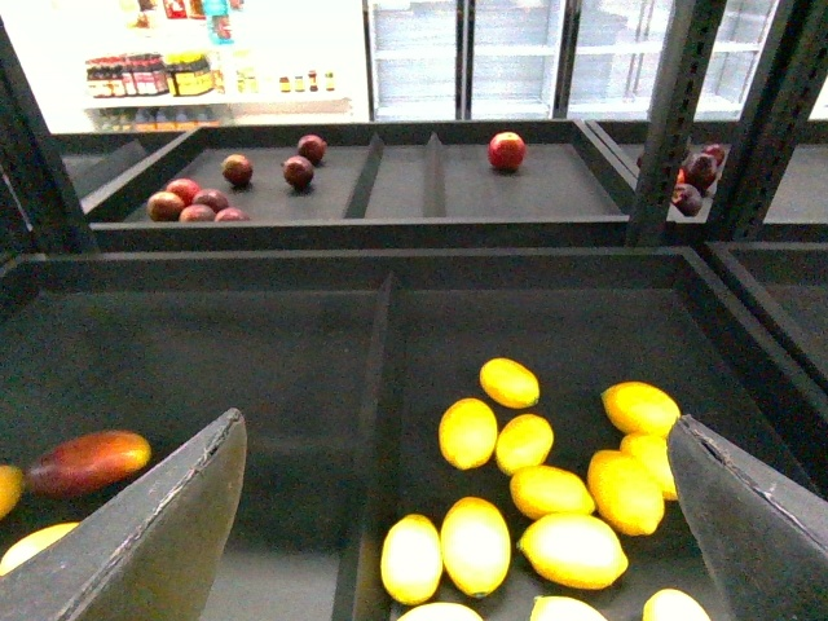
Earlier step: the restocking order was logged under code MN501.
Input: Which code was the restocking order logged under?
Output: The restocking order was logged under code MN501.
Input: In the wrist-mounted camera's picture, how far above or below the tool's aim does the lemons at pixel <475, 545> appear? (in cm) Round it. Tell me briefly.
Output: 35 cm down.
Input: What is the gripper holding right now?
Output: The gripper isn't holding anything.
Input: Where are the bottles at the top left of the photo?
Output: On a white shelf
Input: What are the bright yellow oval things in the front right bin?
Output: They are lemons.
